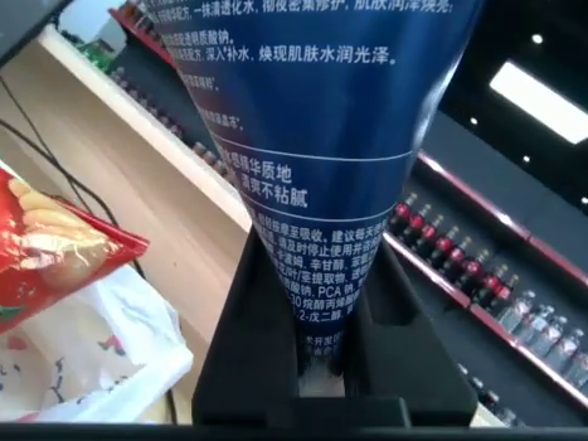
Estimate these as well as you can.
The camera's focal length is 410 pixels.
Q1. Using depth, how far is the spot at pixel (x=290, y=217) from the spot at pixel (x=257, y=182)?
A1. That's roughly 0.8 centimeters.

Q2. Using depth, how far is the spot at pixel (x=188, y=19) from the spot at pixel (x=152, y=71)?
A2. That's roughly 219.0 centimeters.

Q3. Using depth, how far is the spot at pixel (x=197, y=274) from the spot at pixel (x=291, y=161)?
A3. That's roughly 50.1 centimeters.

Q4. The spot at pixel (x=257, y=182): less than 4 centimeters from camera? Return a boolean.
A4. False

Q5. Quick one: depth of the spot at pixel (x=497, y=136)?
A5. 276.3 centimeters.

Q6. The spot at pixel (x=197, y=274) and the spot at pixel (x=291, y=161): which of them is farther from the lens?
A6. The spot at pixel (x=197, y=274) is farther.

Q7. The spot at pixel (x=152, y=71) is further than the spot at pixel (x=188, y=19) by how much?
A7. The gap is 195.6 centimeters.

